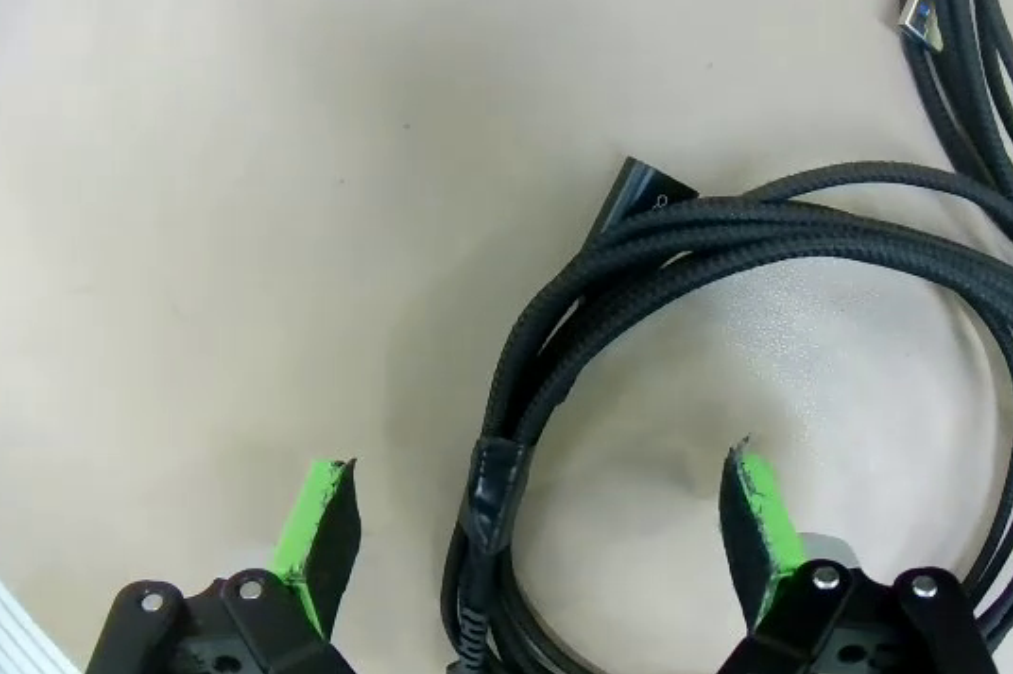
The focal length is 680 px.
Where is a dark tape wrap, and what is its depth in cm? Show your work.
Location: (497, 459)
Edges: (468, 490), (518, 501)
Span in pixels = √((518 − 468)² + (501 − 490)²) = 51 px
Actual span ≈ 1.1 cm
Depth = focal length × actual span ÷ span in pixels = 680 × 1.1 ÷ 51 = 14.7 cm
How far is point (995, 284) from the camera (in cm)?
13.6
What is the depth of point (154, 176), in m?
0.155
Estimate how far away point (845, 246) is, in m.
0.134
